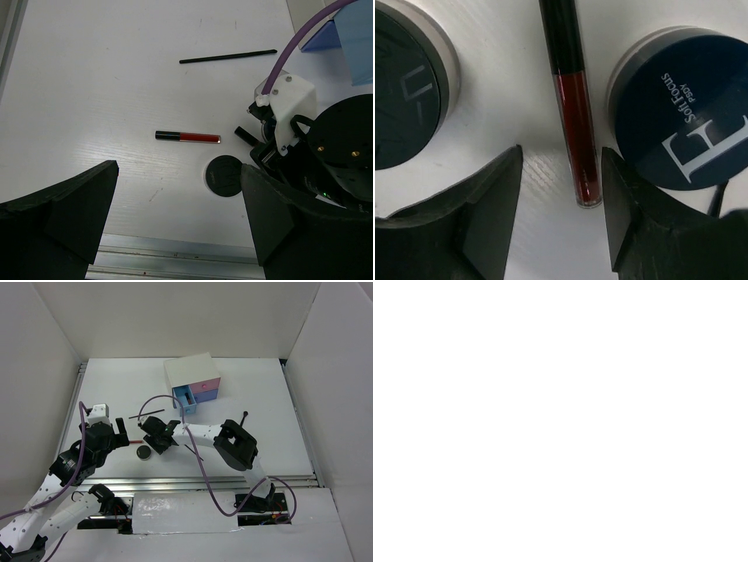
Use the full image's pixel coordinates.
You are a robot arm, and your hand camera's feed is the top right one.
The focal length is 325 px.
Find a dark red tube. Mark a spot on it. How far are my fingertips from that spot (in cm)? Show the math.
Where the fingertips would meet: pixel (560, 155), depth ≈ 14.9 cm
Dark red tube: pixel (570, 83), depth ≈ 12.7 cm
Ahead = object depth − fingertip depth = 12.7 − 14.9 = -2.2 cm
Right of the fingertips ≈ 0.5 cm
Down from the fingertips ≈ -3.1 cm
Straight-line distance = √(ahead² + right² + down²) = √((-2.2)² + 0.5² + (-3.1)²) = 3.8 cm
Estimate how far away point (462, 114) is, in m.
0.142
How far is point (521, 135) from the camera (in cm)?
14.7
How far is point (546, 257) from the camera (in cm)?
17.6
